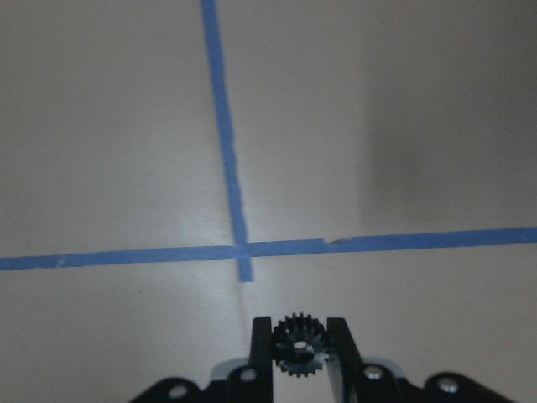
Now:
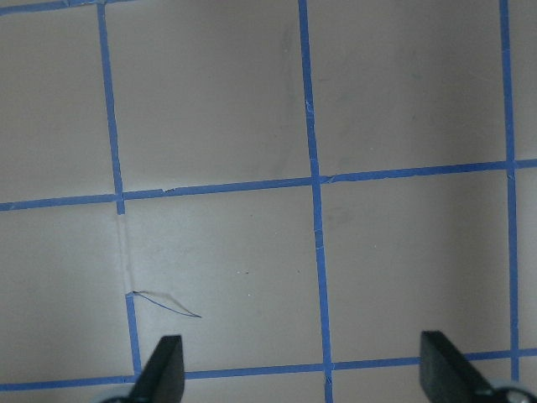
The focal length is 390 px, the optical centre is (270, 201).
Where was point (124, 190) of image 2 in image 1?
[251, 238]
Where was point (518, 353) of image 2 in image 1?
out of view
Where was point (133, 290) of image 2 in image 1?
out of view
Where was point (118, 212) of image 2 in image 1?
[242, 279]
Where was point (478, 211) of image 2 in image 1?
out of view
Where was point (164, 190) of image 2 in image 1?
[326, 240]
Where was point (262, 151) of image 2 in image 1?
out of view
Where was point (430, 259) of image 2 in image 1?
out of view
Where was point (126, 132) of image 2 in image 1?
[251, 127]
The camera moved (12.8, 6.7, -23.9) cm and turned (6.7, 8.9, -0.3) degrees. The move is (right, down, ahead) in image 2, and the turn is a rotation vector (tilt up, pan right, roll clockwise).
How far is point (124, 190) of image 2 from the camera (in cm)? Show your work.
In image 1: (251, 238)
Lens distortion: small
Without the rotation = (251, 238) rotated by (-6.7, -8.9, 0.3) degrees = (188, 286)
Disparity in y = 286 − 190 = 96 px
Pixels from centre = 286 − 201 = 85 px
Depth = (focal length × move down − pixels from centre × move ahead) ÷ disparity = (390 × 6.7 − 85 × (-23.9)) ÷ 96 = (2613 − (-2031.5)) ÷ 96 = 4644.5 ÷ 96 = 48.4 cm
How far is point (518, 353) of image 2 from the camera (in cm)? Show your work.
In image 1: out of view, so can't triangulate
Depth by eye ≈ 49.4 cm
